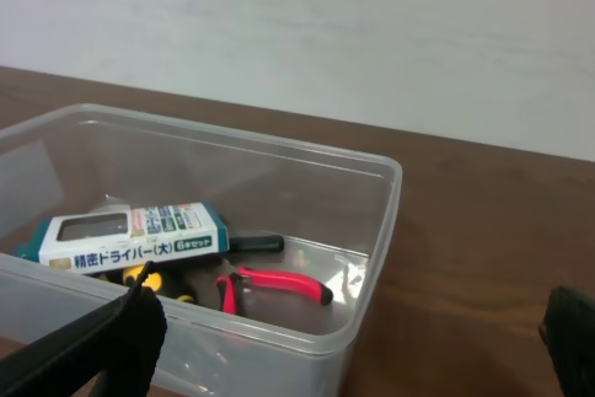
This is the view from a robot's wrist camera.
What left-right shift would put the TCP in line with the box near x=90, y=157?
left 25.4 centimetres

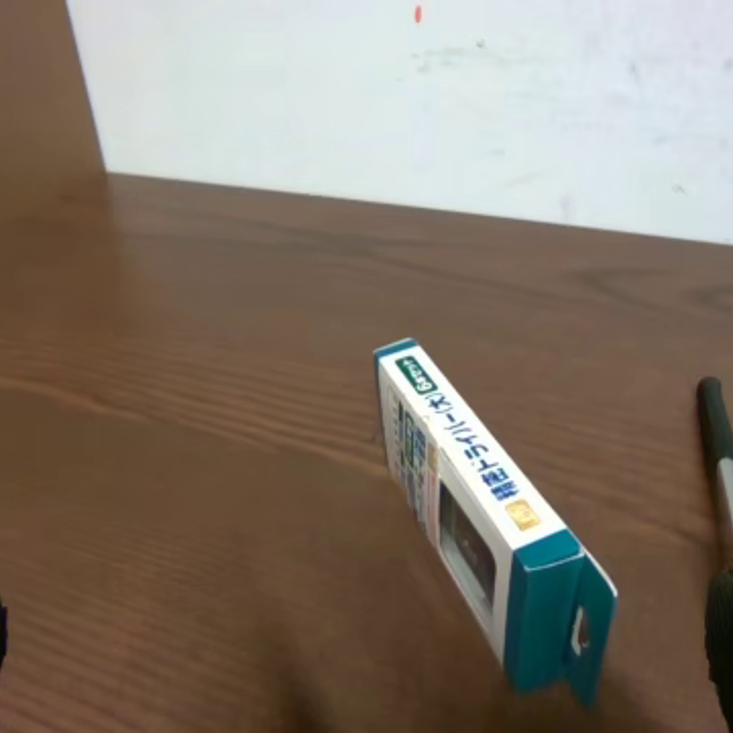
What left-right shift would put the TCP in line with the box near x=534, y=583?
right 5.0 centimetres

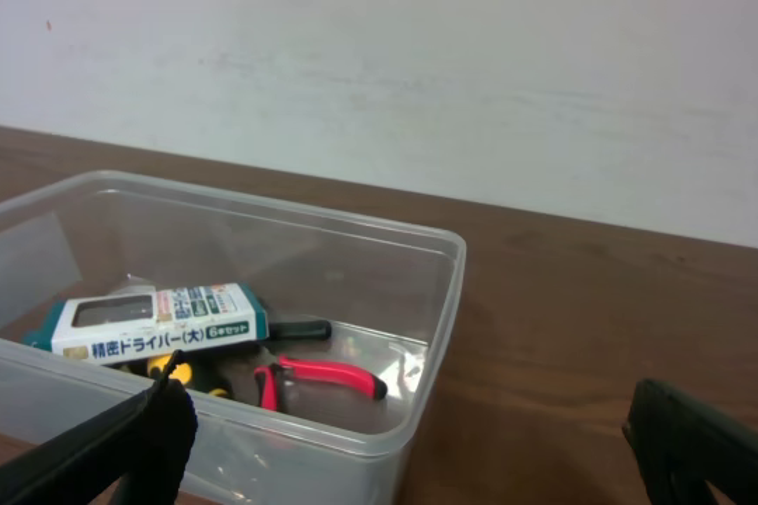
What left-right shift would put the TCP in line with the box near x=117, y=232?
left 25.0 centimetres

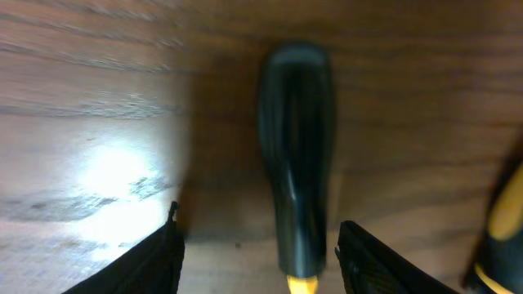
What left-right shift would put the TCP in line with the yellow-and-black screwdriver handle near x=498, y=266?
right 9.3 centimetres

